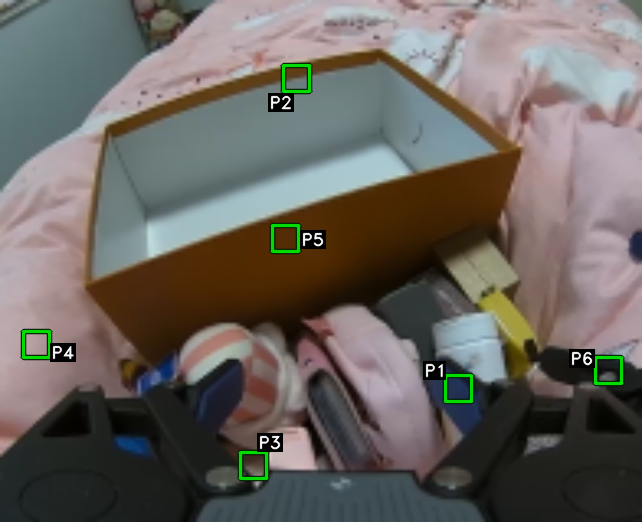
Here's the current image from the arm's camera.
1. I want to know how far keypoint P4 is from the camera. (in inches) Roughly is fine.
8
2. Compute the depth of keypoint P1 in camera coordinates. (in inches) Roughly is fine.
4
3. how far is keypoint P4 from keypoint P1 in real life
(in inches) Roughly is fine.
10
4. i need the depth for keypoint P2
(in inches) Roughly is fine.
14
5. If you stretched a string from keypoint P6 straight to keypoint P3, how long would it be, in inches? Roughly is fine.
8
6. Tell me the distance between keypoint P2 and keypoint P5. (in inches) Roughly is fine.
9
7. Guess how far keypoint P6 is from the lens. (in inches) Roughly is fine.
4
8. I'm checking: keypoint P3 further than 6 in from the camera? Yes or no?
Yes
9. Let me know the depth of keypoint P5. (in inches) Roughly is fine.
9
